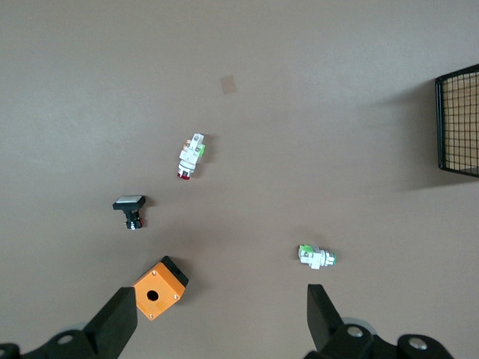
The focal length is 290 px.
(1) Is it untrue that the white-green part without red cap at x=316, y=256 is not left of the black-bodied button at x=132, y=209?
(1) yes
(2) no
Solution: (2) no
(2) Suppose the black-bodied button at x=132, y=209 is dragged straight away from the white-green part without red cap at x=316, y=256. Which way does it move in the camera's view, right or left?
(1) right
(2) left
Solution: (2) left
